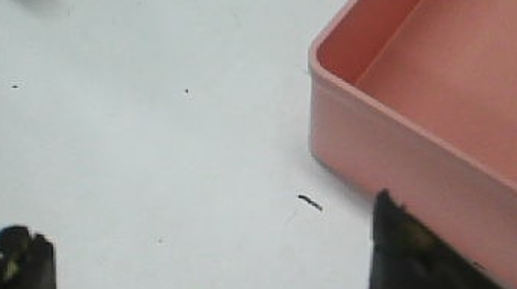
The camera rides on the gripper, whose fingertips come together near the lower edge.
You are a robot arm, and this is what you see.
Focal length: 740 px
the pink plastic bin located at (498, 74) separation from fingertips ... 38.9 centimeters
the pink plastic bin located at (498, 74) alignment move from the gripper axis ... 18.1 centimeters to the right / 9.2 centimeters down
